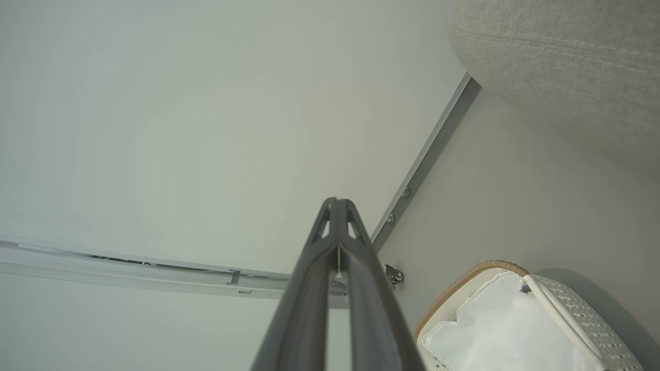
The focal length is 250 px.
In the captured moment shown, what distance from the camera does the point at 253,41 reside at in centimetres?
50.3

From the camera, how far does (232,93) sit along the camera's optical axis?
549 mm

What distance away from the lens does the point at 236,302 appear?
0.716 meters

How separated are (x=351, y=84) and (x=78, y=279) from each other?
829mm

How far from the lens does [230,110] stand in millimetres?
568

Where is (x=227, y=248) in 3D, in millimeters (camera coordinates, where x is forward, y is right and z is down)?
(789, -321, 200)

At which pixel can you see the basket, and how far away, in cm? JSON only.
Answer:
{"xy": [515, 319], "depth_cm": 39.3}

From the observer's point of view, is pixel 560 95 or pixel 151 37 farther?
pixel 151 37

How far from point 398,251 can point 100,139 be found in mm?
849

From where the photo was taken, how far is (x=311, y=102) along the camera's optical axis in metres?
0.585

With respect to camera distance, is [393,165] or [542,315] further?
[393,165]

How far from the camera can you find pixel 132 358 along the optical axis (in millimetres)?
529

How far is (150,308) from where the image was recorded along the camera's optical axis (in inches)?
24.46

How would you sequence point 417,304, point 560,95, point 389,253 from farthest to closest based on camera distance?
1. point 389,253
2. point 417,304
3. point 560,95

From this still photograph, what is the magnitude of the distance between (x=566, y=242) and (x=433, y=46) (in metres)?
0.457

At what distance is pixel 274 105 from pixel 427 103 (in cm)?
37.2

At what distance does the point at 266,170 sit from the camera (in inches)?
26.09

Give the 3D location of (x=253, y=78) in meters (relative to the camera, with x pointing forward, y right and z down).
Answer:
(0.540, -0.163, -0.228)
